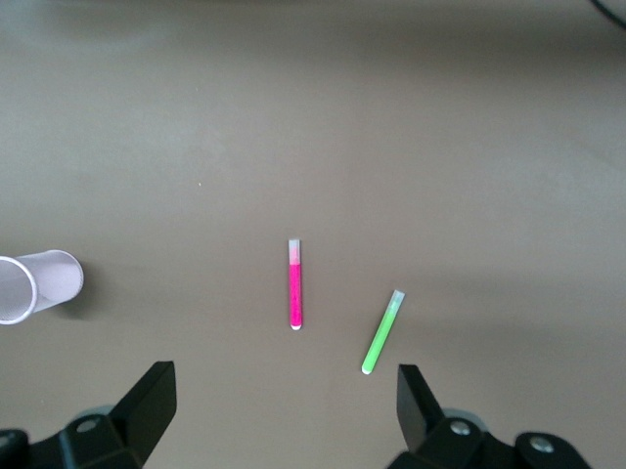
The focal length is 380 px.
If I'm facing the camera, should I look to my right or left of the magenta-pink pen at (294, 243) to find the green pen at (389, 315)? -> Left.
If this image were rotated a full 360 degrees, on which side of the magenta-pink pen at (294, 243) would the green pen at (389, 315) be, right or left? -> Right.
